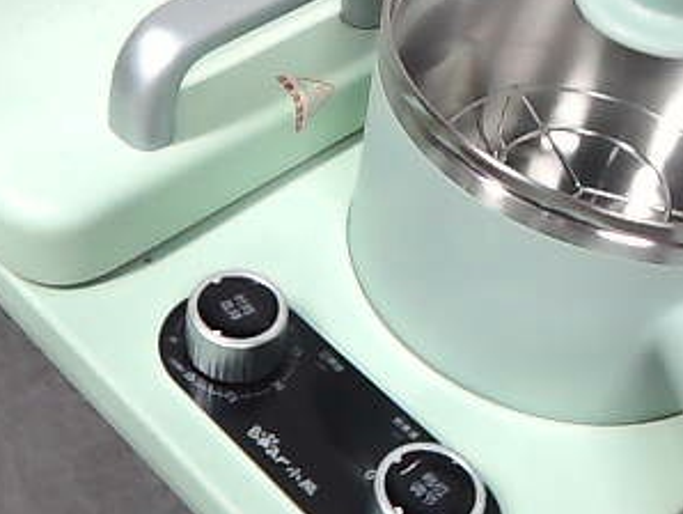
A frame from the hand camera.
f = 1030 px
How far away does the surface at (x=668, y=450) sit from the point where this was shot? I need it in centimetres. Approximately 33.9 centimetres.
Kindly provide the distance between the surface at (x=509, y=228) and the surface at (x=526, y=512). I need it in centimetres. Roughly 9.1 centimetres.
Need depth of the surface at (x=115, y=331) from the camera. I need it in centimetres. Approximately 34.2 centimetres.
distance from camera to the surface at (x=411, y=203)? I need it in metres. It's about 0.319 metres away.
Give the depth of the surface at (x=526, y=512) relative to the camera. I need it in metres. Approximately 0.317 metres.
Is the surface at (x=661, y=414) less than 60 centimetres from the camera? yes
